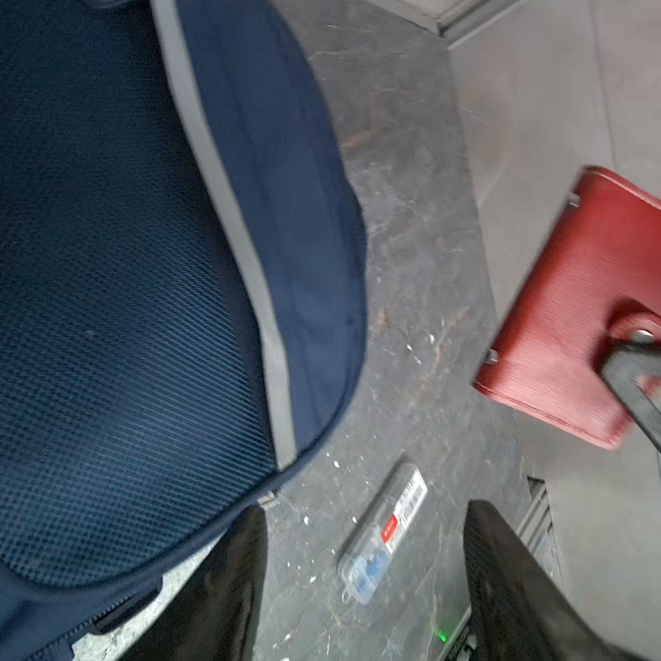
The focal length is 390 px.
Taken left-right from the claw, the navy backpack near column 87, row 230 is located 101 millimeters left.
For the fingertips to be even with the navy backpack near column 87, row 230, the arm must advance 77 millimeters.
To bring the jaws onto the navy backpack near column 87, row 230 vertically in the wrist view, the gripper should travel 50 millimeters up.
